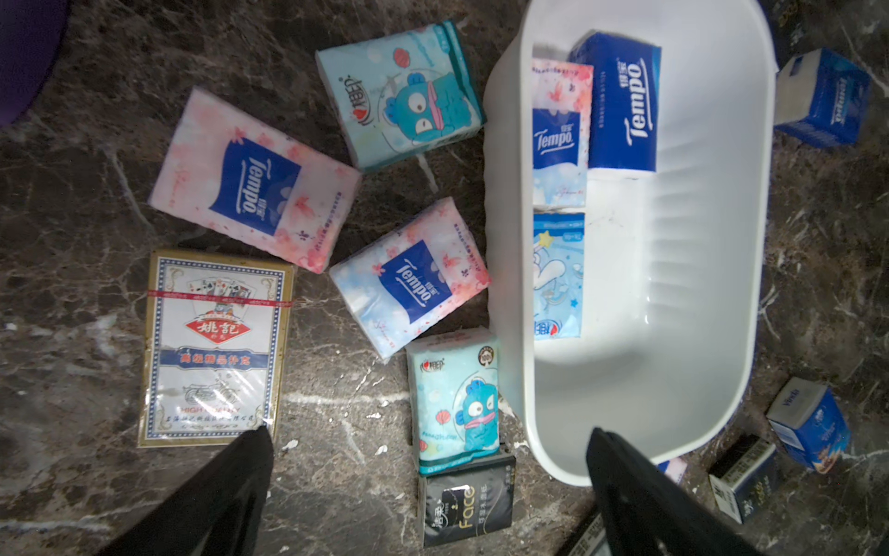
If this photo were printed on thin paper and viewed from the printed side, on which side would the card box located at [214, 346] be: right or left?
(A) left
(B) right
A
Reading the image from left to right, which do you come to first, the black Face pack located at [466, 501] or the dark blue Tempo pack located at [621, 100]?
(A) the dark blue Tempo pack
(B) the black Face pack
B
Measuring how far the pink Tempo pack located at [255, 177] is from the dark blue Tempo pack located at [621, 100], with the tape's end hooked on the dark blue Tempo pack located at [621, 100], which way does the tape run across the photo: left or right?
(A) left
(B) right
A
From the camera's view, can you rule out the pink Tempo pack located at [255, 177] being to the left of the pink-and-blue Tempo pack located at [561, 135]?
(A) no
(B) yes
A
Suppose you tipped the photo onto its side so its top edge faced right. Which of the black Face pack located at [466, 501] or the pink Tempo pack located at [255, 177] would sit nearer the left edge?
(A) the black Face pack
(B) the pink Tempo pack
A
